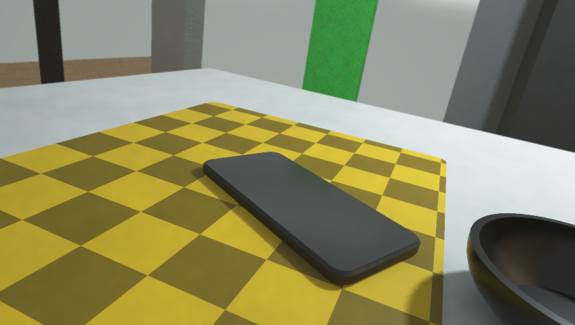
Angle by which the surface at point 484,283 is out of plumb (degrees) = 14
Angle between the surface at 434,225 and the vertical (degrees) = 90
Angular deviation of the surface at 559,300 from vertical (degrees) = 90
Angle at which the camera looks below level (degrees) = 22
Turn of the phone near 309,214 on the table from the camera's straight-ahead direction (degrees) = 41
